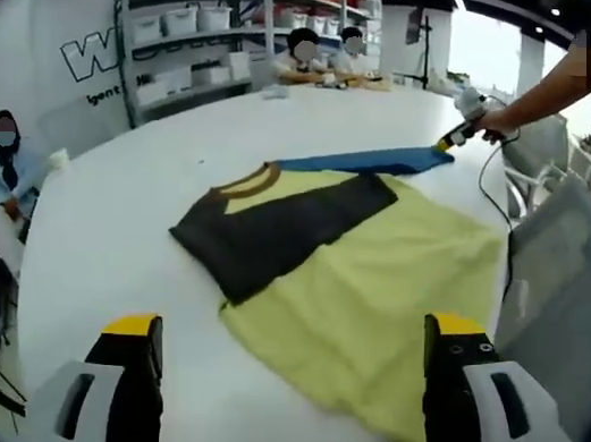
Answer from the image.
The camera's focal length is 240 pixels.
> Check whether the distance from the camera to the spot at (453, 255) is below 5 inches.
no
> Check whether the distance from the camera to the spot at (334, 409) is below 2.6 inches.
no
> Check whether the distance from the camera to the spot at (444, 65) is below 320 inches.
yes
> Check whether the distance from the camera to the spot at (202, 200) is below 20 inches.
yes
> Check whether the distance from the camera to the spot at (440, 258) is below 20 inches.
yes
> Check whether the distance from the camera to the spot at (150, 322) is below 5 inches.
yes
